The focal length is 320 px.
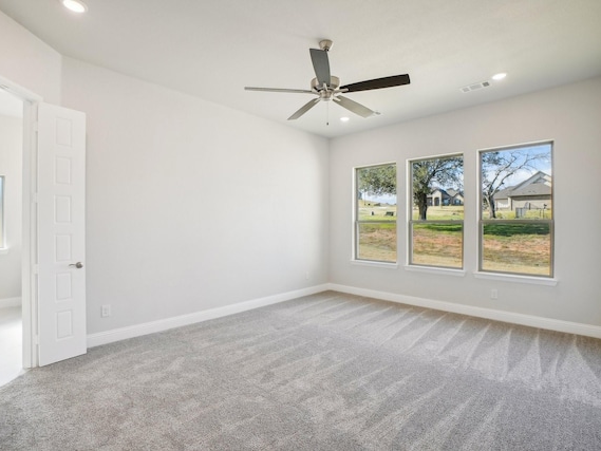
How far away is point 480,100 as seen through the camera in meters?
4.40

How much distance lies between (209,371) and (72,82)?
128 inches

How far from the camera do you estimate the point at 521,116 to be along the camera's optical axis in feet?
13.8

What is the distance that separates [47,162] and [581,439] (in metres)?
4.74

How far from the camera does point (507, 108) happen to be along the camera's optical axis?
4.31 metres

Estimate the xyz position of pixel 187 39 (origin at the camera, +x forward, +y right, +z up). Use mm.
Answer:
(2939, -1048, 1726)

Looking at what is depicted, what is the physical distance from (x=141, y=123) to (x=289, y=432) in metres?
3.64

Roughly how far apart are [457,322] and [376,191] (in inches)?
104

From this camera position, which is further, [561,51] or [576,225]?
[576,225]

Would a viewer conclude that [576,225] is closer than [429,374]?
No

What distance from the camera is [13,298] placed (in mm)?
5135

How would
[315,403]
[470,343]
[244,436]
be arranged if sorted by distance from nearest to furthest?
[244,436] → [315,403] → [470,343]

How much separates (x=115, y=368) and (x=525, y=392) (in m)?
3.57

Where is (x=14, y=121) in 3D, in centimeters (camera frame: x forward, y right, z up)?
(519, -467, 169)

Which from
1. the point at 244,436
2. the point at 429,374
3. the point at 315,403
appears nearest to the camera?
the point at 244,436

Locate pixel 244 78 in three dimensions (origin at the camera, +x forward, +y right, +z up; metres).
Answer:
(3.72, -0.66, 1.73)

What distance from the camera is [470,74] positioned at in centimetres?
359

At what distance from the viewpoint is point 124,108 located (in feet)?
12.1

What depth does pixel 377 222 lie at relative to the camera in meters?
5.87

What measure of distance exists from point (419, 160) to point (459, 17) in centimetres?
283

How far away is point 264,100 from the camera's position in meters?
4.42

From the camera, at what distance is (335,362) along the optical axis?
3.09 metres

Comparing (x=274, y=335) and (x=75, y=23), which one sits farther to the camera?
(x=274, y=335)
